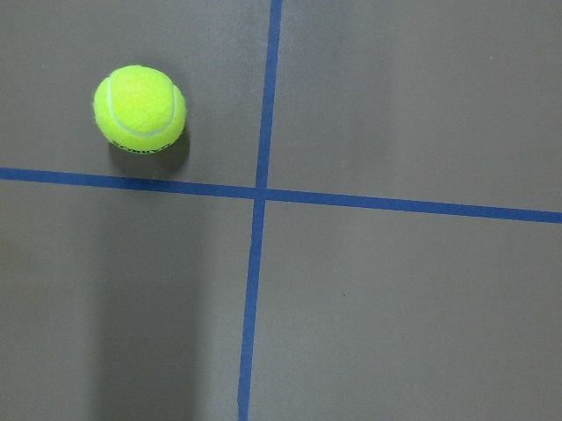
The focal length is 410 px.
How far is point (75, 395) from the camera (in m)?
0.343
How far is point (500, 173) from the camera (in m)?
0.373
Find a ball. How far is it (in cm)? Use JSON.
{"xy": [139, 107], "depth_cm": 29.4}
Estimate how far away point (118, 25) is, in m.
0.358
